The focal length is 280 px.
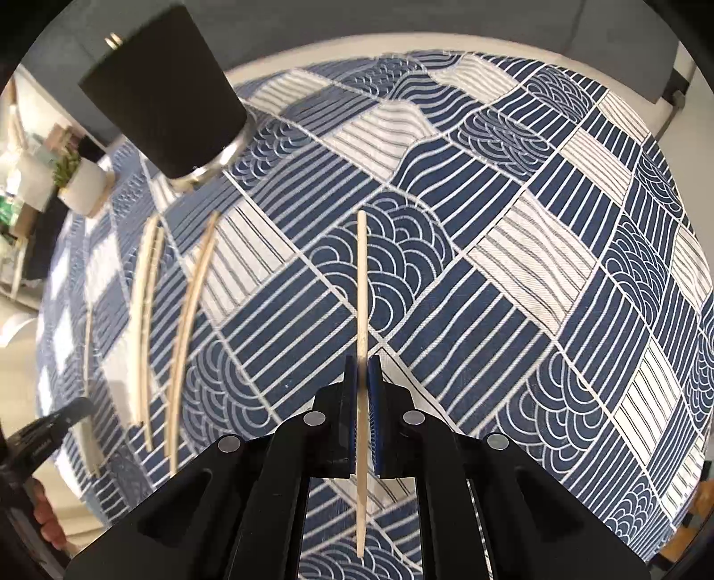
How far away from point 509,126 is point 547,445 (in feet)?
0.779

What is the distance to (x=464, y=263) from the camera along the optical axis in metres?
0.149

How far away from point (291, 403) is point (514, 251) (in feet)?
0.517

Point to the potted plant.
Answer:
(82,178)

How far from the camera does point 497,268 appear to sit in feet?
0.474

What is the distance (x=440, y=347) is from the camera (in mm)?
139

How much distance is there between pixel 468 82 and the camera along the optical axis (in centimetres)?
19.3

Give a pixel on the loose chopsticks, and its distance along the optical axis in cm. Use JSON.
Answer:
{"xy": [180, 330], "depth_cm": 16.6}

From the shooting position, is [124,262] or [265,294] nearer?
[265,294]

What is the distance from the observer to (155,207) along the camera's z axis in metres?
0.216

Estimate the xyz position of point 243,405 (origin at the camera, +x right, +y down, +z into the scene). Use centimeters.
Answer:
(-6.8, 6.5, 14.7)

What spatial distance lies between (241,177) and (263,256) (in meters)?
0.084

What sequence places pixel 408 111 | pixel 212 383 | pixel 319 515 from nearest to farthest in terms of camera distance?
pixel 319 515 → pixel 212 383 → pixel 408 111

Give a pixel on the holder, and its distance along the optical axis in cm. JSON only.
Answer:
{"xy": [163, 98], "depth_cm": 12.3}

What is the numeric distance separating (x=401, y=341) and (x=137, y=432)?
0.731 feet

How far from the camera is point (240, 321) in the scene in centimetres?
16.2

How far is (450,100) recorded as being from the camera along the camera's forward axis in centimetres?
18.9

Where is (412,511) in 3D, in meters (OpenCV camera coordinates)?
(0.031, 0.117, 0.115)

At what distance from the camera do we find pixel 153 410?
0.155 metres

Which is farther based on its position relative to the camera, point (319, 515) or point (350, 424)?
point (319, 515)
